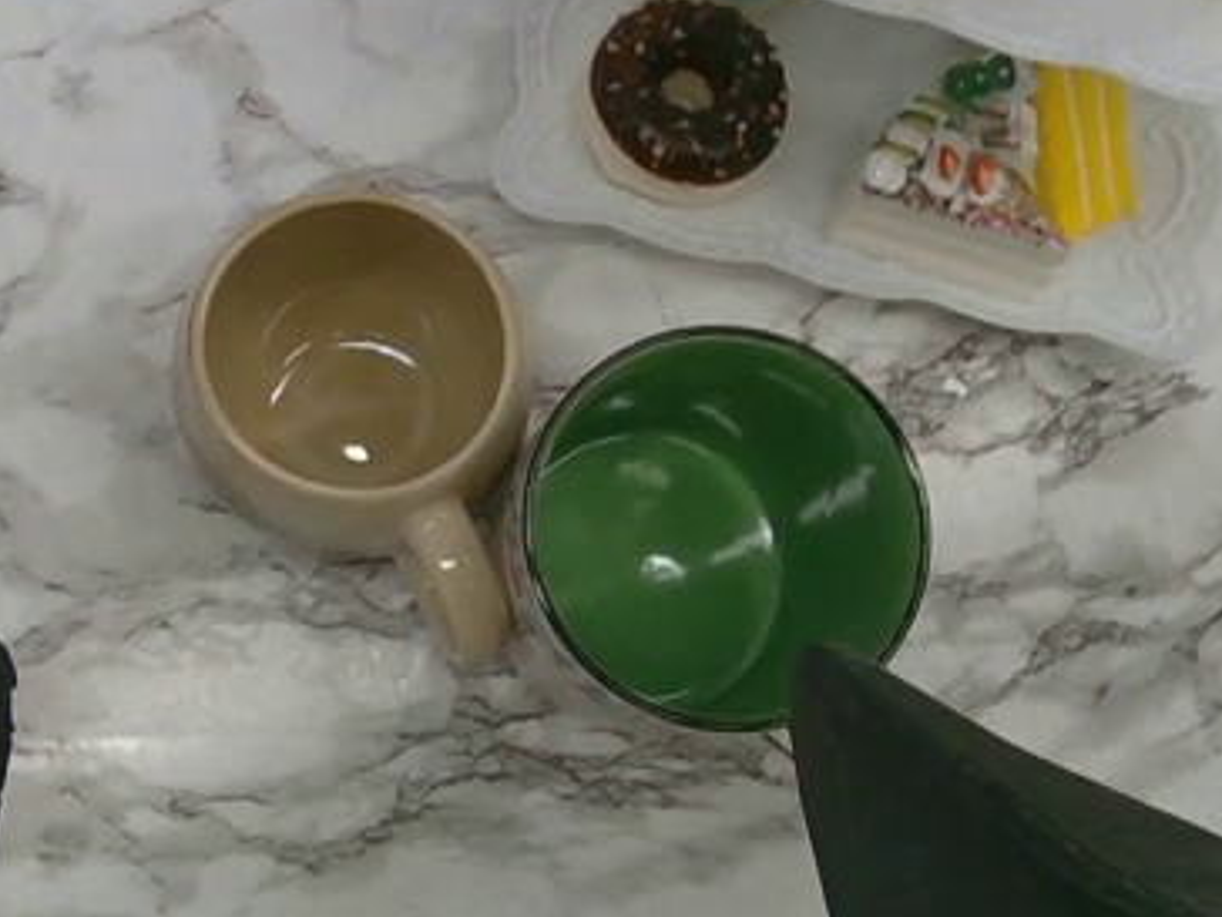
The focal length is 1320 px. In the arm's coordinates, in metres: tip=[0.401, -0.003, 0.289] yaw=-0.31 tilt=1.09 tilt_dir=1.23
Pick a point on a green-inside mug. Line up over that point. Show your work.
Green-inside mug: pixel (720, 515)
Going straight down, the gripper lands at: (376, 748)
Gap right in the image ≈ 0.108 m
Gap up in the image ≈ 0.073 m
Image right, in the arm's axes = (cos(yaw), sin(yaw)) = (cos(-0.31), sin(-0.31)) = (0.952, -0.305)
Image up, in the arm's axes = (-sin(yaw), cos(yaw)) = (0.305, 0.952)
Move = gap right * image right + gap up * image up = 0.108 * (0.952, -0.305) + 0.073 * (0.305, 0.952) = (0.125, 0.037) m
New position = tip + move = (0.401, -0.003) + (0.125, 0.037) = (0.526, 0.034) m
Distance to move = sqrt(0.125^2 + 0.037^2) = 0.130 m
Lined up already (within 0.02 m)? 0.130 >= 0.02, so no
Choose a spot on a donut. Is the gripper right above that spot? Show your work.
Donut: pixel (689, 89)
Going straight down, the gripper lands at: (376, 748)
Gap right in the image ≈ 0.100 m
Gap up in the image ≈ 0.214 m
Image right, in the arm's axes = (cos(yaw), sin(yaw)) = (cos(-0.31), sin(-0.31)) = (0.952, -0.305)
Image up, in the arm's axes = (-sin(yaw), cos(yaw)) = (0.305, 0.952)
Move = gap right * image right + gap up * image up = 0.100 * (0.952, -0.305) + 0.214 * (0.305, 0.952) = (0.160, 0.173) m
New position = tip + move = (0.401, -0.003) + (0.160, 0.173) = (0.561, 0.170) m
Distance to move = sqrt(0.160^2 + 0.173^2) = 0.236 m
Lined up (within 0.02 m)? 0.236 >= 0.02, so no
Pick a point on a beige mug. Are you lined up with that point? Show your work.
Beige mug: pixel (354, 354)
Going straight down, the gripper lands at: (376, 748)
Gap right in the image ≈ -0.009 m
Gap up in the image ≈ 0.121 m
Image right, in the arm's axes = (cos(yaw), sin(yaw)) = (cos(-0.31), sin(-0.31)) = (0.952, -0.305)
Image up, in the arm's axes = (-sin(yaw), cos(yaw)) = (0.305, 0.952)
Move = gap right * image right + gap up * image up = -0.009 * (0.952, -0.305) + 0.121 * (0.305, 0.952) = (0.028, 0.118) m
New position = tip + move = (0.401, -0.003) + (0.028, 0.118) = (0.429, 0.115) m
Distance to move = sqrt(0.028^2 + 0.118^2) = 0.121 m
Lined up (within 0.02 m)? 0.121 >= 0.02, so no
